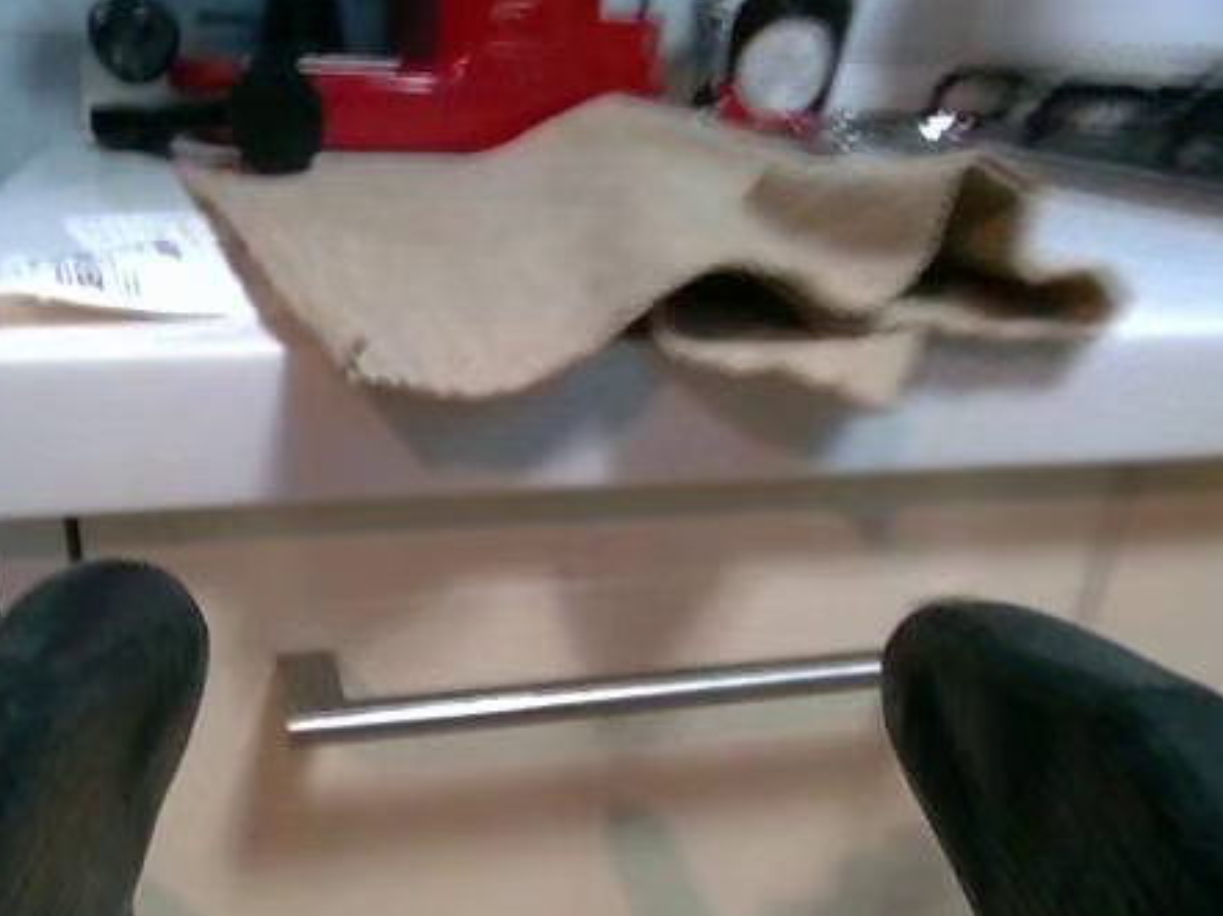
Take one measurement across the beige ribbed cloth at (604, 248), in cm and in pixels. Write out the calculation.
Actual size ≈ 20.2 cm
Opposite edges: (230, 243), (1026, 254)
Apparent size = sqrt((1026 - 230)^2 + (254 - 243)^2) = 796 px
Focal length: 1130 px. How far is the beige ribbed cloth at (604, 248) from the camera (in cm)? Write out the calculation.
Depth = focal length * actual size / apparent size = 1130 * 20.2 / 796 = 28.7 cm
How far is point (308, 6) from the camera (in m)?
0.676
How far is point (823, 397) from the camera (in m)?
0.264
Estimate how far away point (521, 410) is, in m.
0.247
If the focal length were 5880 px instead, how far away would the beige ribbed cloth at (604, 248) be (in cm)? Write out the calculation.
Depth = focal length * actual size / apparent size = 5880 * 20.2 / 796 = 149.2 cm
